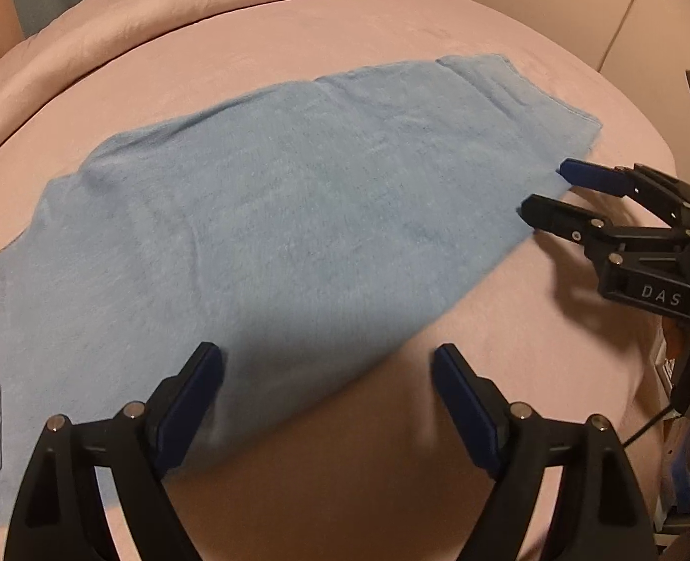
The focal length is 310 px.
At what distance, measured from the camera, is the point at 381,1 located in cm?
38.8

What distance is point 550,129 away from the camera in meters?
0.20

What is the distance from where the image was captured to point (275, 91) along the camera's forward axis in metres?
0.19

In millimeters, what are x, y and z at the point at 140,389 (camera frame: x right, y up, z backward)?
(-83, -47, -101)

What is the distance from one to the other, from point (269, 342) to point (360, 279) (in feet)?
0.15

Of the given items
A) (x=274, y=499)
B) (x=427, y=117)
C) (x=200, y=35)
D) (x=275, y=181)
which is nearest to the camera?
(x=274, y=499)

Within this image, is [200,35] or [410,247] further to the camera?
[200,35]

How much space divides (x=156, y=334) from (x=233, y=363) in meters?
0.04

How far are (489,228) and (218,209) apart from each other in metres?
0.14

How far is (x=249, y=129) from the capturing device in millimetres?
169

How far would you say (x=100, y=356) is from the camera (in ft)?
0.34

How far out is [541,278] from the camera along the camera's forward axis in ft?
0.45

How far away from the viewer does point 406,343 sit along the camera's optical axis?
0.401 ft

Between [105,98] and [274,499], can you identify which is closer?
[274,499]

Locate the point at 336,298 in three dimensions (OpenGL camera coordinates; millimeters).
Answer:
(-3, -7, -127)

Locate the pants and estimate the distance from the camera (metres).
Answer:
(280, 219), 0.142 metres

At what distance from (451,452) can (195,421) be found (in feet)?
0.31

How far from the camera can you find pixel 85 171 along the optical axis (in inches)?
5.36
